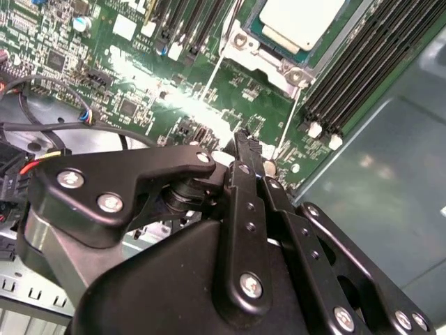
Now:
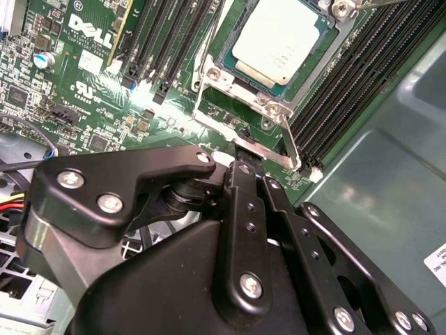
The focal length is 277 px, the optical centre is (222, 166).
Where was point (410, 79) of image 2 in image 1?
[434, 47]
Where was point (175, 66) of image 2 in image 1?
[204, 32]
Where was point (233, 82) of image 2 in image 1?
[259, 48]
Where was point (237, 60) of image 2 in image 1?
[264, 25]
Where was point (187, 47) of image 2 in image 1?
[216, 13]
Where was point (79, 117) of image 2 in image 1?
[112, 81]
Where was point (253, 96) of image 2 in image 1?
[277, 62]
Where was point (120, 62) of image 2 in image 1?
[154, 25]
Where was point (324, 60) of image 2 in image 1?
[348, 27]
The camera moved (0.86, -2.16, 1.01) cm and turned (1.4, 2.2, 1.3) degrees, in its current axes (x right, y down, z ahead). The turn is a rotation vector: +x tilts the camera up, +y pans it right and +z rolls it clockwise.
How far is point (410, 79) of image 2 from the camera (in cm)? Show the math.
In image 1: (434, 47)
Lens distortion: small
Without the rotation = (434, 47) rotated by (-1.4, -2.2, -1.3) degrees = (413, 54)
Parallax in y = 54 − 79 = -25 px
Pixels from centre = 54 − 166 = -112 px
Depth = (focal length × move down − pixels from centre × move ahead) ÷ parallax = (277 × (-2.16) − (-112) × 1.01) ÷ (-25) = (-598.32 − (-113.12)) ÷ (-25) = -485.2 ÷ (-25) = 19.4 cm
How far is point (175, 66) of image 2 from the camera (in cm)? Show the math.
In image 1: (204, 32)
Lens distortion: small
Without the rotation = (204, 32) rotated by (-1.4, -2.2, -1.3) degrees = (191, 40)
Parallax in y = 40 − 66 = -26 px
Pixels from centre = 40 − 166 = -126 px
Depth = (focal length × move down − pixels from centre × move ahead) ÷ parallax = (277 × (-2.16) − (-126) × 1.01) ÷ (-26) = (-598.32 − (-127.26)) ÷ (-26) = -471.06 ÷ (-26) = 18.1 cm
